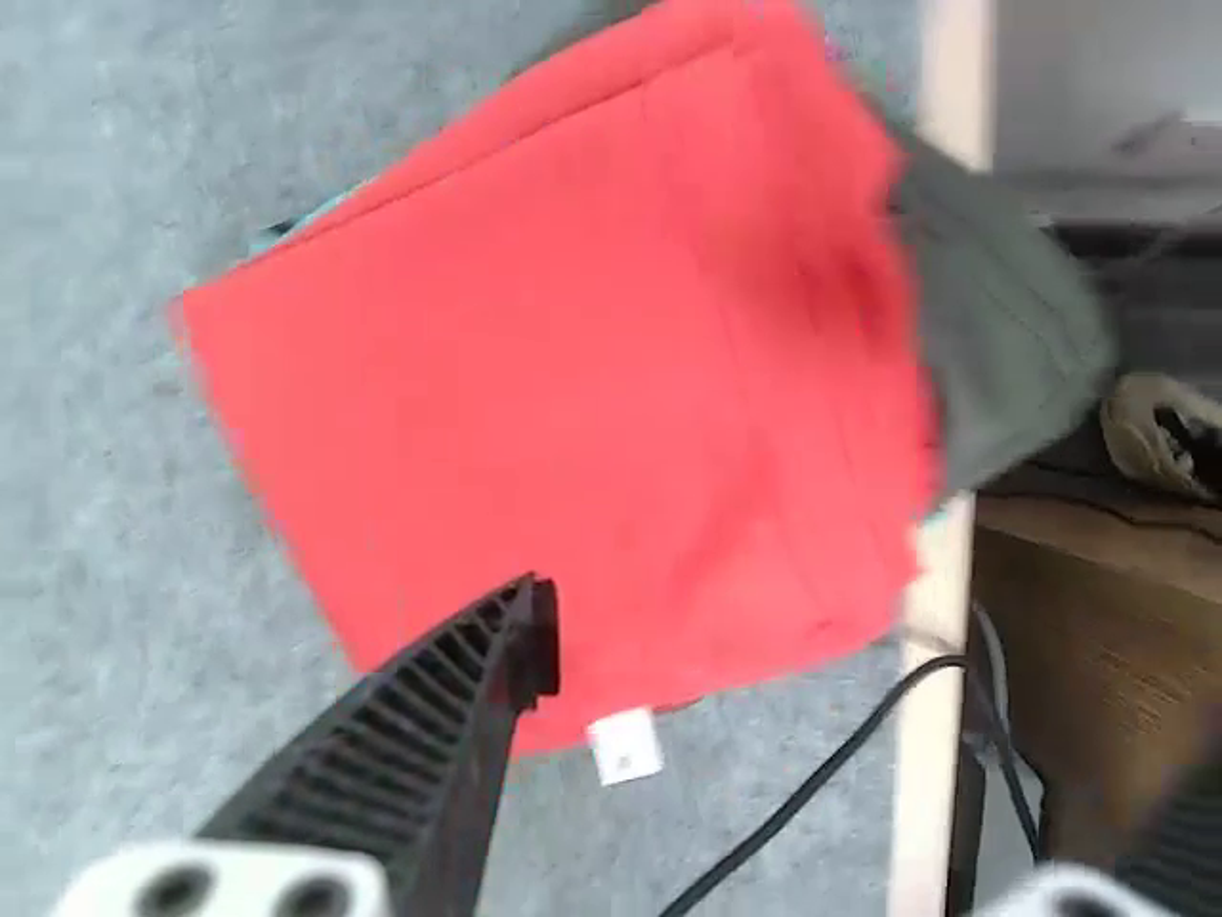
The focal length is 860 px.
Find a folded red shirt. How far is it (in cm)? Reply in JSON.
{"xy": [592, 383], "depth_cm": 22.2}
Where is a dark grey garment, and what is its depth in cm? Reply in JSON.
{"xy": [993, 325], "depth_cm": 22.3}
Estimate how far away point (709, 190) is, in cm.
21.0
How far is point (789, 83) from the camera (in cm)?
20.9
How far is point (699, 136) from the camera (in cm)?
20.8
